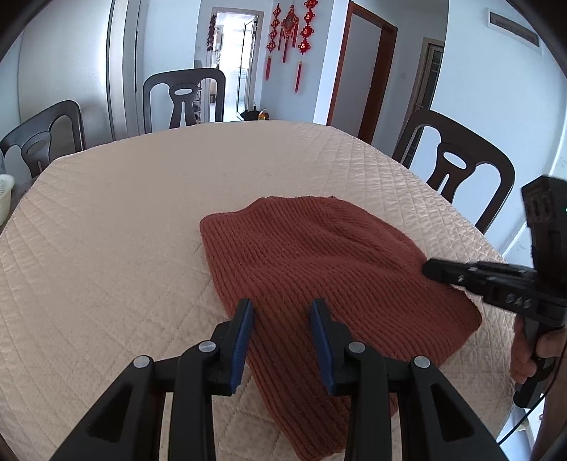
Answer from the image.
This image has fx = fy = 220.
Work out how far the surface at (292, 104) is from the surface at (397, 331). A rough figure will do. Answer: Roughly 3.3 meters.
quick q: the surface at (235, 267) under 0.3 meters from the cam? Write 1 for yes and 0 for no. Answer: 1
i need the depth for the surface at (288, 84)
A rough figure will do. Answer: Somewhere near 2.8 meters.
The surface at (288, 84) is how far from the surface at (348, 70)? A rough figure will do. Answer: My estimate is 0.9 meters.
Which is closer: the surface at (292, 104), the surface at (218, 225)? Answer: The surface at (218, 225) is closest.
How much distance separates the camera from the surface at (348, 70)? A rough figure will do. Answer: 2.4 meters, roughly.
